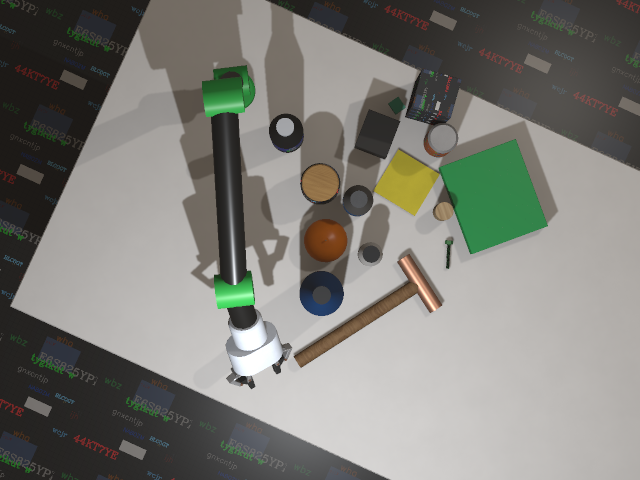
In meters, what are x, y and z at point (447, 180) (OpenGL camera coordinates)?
(0.228, 0.106, -3.139)

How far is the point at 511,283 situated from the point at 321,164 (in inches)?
16.53

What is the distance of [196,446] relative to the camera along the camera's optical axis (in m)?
3.956

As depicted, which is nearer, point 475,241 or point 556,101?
point 475,241

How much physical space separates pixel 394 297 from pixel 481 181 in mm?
259

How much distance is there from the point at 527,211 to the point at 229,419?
1.098 m

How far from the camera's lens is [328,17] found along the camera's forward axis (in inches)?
156.17

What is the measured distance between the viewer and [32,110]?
13.002ft

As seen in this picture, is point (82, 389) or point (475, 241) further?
point (82, 389)

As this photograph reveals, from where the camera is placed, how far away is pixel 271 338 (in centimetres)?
280.6

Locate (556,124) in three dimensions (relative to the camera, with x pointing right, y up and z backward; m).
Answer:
(0.533, 0.261, -3.965)

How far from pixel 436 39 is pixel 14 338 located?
1165 millimetres

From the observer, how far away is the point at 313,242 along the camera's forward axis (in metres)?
3.115

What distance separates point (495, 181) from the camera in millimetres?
3139

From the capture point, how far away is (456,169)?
10.299 ft

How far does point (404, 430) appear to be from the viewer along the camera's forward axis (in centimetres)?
317.8
